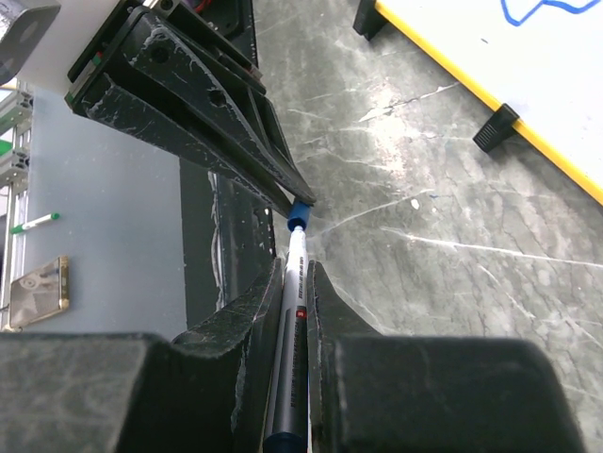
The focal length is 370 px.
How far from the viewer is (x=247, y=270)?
357 millimetres

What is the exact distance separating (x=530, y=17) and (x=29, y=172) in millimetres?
747

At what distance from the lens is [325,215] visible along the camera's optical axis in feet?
1.065

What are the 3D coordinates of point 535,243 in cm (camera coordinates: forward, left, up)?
(24.1, -14.8, -1.2)

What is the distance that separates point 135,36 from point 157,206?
30.4cm

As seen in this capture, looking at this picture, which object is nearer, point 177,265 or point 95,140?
point 177,265

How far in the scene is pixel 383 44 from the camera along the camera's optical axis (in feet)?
1.050

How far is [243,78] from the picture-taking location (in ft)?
0.738

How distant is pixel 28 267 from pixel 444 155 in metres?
0.644

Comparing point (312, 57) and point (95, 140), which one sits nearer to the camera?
point (312, 57)

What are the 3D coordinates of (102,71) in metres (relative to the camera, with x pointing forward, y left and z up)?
(0.165, 0.093, 0.069)

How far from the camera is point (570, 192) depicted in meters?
0.235

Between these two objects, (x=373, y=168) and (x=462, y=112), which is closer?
(x=462, y=112)

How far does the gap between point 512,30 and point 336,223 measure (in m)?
0.180

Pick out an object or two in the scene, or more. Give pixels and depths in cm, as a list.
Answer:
- blue marker cap [299,215]: 20.8 cm
- white marker [291,322]: 11.8 cm

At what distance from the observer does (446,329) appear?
0.856 ft

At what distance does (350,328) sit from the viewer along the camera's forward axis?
84 mm

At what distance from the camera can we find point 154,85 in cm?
18.1
